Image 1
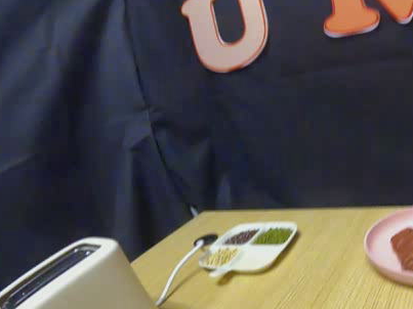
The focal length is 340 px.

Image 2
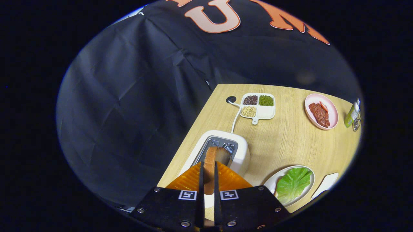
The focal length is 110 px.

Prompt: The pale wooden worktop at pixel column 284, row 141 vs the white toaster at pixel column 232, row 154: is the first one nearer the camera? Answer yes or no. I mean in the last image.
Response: no

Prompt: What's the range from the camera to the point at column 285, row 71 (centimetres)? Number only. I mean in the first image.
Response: 75.6

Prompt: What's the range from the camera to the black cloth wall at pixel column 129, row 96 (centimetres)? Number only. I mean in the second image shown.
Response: 53.7

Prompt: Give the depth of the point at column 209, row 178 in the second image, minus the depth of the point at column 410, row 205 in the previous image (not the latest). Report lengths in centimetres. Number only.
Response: -49.2

